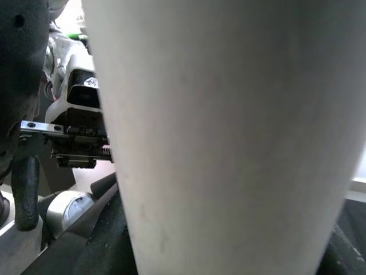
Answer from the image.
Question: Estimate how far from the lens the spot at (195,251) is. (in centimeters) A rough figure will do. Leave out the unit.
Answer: 6

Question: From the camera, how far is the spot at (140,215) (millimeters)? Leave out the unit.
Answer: 62

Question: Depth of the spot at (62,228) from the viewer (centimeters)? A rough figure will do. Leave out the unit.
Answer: 30

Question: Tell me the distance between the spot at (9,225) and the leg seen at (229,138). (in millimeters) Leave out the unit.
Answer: 291

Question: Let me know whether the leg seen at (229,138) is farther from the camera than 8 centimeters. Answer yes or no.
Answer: no

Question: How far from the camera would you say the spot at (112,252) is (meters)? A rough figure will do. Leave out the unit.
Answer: 0.06

